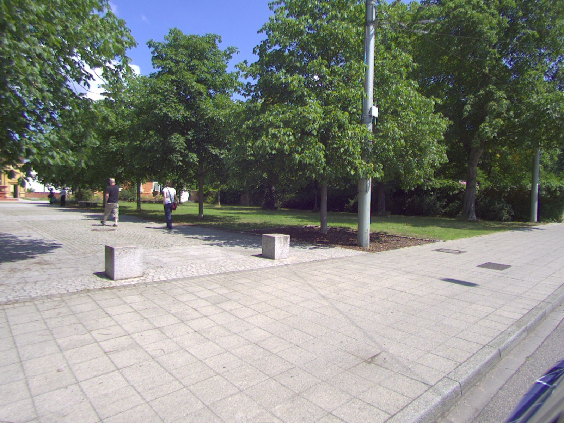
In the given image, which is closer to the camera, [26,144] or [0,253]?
[26,144]

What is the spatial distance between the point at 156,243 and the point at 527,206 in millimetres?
23907

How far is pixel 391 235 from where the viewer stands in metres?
13.4

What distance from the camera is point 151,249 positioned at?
836 cm

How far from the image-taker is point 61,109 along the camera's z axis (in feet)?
20.3

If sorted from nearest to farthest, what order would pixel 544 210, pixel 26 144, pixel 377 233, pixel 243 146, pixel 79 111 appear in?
pixel 26 144 → pixel 79 111 → pixel 243 146 → pixel 377 233 → pixel 544 210

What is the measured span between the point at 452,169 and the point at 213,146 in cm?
2596

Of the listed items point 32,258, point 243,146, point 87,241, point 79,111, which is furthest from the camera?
point 243,146

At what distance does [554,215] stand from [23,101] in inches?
1061

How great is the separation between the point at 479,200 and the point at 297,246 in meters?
19.9

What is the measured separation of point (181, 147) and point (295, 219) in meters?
6.75

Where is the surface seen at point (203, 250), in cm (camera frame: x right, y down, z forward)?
(-191, 92, 846)

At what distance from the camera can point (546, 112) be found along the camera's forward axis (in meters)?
15.5

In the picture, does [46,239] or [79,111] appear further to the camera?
[46,239]

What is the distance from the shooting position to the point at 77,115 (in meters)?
6.17

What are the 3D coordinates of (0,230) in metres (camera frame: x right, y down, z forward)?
(-9.52, 0.60, 11.43)

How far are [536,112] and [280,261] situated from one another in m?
14.8

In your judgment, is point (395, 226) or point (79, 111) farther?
point (395, 226)

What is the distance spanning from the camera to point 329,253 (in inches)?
346

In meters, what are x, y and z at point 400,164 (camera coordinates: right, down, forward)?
(3.59, -1.37, 10.74)

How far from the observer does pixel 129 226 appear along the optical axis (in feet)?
43.4

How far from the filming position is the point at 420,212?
27745mm

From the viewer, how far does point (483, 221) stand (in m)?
20.2
